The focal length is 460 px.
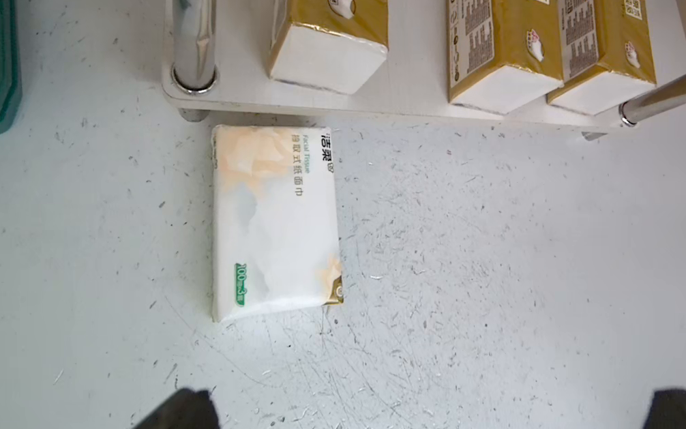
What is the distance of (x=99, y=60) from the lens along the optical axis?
1.296ft

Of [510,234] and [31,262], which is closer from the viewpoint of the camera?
[31,262]

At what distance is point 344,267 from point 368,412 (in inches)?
4.48

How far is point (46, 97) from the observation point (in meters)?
0.382

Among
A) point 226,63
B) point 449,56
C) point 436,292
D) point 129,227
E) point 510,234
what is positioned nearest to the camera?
point 226,63

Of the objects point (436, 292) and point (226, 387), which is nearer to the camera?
point (226, 387)

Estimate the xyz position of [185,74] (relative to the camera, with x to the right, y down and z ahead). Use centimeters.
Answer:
(-10.3, -9.0, 32.8)

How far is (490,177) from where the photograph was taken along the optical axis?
0.482 meters

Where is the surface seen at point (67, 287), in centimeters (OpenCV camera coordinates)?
(-18.4, 4.3, 37.0)

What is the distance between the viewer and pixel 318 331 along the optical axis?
1.344ft

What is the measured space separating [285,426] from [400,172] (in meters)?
0.223

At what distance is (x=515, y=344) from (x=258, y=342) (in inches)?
9.80

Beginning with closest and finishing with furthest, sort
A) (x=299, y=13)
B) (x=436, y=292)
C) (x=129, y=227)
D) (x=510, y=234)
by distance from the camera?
(x=299, y=13), (x=129, y=227), (x=436, y=292), (x=510, y=234)

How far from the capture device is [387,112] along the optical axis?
1.268ft

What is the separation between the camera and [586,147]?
0.529 metres

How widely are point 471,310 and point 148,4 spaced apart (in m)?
0.391

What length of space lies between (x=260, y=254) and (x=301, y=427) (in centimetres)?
14.0

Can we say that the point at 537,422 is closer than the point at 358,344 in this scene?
No

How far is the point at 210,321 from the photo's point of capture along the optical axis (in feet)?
1.280

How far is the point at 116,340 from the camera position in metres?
0.373

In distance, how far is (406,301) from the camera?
43.5 cm

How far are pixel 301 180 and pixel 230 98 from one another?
76mm

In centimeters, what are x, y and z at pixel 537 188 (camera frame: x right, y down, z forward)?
(22.6, -2.7, 49.8)
